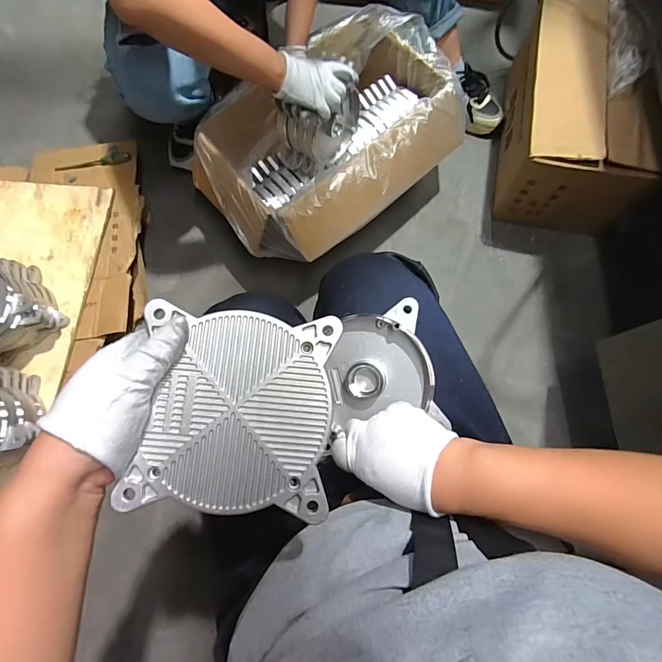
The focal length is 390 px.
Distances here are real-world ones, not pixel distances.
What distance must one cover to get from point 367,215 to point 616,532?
0.568 metres

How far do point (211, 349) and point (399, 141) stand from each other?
0.566 m

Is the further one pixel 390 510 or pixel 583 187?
pixel 583 187

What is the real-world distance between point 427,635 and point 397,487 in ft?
0.460

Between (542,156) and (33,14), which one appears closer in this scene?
(542,156)

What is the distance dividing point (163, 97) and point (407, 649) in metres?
0.734

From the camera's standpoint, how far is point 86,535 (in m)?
0.255

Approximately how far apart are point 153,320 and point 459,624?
0.854 feet

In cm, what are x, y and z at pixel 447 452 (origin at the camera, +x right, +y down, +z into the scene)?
(9.9, 10.2, 32.9)

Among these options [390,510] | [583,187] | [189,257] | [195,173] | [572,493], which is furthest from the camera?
[189,257]

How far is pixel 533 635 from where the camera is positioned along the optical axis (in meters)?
0.183

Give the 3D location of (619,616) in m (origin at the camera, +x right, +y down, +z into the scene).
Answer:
(0.136, 0.134, 0.186)

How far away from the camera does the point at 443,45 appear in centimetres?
76.7

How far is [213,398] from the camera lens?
0.902 ft

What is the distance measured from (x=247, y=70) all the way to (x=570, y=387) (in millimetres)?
791

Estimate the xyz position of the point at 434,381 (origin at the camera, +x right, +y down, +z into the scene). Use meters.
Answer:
(0.106, 0.051, 0.396)

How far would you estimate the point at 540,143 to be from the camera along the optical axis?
2.148ft

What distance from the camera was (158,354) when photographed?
0.257 m

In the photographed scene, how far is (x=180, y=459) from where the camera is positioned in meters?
0.266

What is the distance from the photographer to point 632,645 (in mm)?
174

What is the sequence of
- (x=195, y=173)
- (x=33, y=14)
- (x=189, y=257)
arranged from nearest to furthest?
(x=195, y=173)
(x=189, y=257)
(x=33, y=14)

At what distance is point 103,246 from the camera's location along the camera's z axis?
0.754 meters
